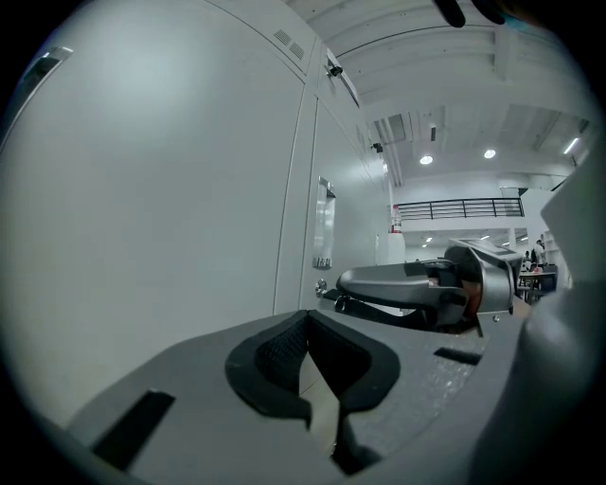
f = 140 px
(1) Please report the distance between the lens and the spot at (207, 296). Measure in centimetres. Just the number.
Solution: 6.9
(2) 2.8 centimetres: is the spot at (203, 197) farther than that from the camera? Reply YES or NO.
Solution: YES
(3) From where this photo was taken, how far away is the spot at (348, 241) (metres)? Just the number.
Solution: 0.223
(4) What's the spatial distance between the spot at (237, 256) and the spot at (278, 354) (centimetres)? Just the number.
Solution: 6.4
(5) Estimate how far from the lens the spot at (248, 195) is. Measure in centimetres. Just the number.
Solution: 9.1
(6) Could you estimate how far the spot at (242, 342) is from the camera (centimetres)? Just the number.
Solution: 6.0
